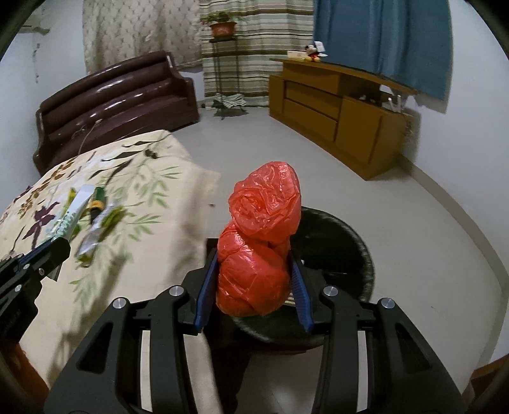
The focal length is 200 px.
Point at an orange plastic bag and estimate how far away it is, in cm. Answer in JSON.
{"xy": [253, 246], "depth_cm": 10.0}
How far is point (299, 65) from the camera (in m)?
1.247
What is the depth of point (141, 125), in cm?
156.6
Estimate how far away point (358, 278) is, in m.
0.264
